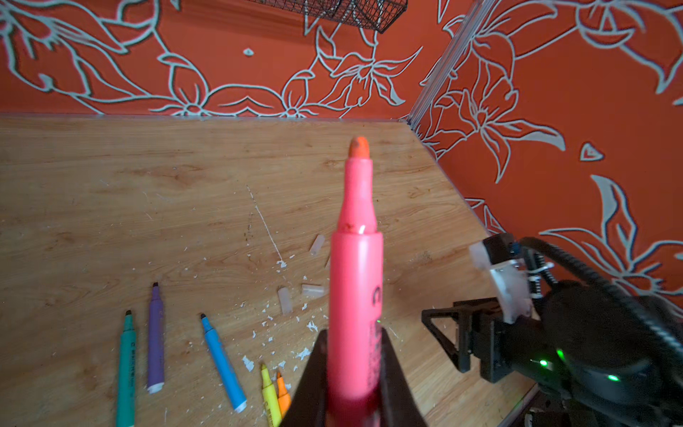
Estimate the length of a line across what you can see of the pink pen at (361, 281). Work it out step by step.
Real size ≈ 1.5 cm
Edges: (330, 281), (382, 282)
Apparent size = √((382 - 330)² + (282 - 281)²) = 52 px
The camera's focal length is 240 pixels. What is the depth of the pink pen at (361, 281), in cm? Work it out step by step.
Depth = focal length × real size / apparent size = 240 × 1.5 / 52 = 6.9 cm
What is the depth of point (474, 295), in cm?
51.5
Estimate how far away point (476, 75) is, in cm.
69.6
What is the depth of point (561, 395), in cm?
23.3
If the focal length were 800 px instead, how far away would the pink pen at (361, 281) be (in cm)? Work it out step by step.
Depth = focal length × real size / apparent size = 800 × 1.5 / 52 = 23.1 cm
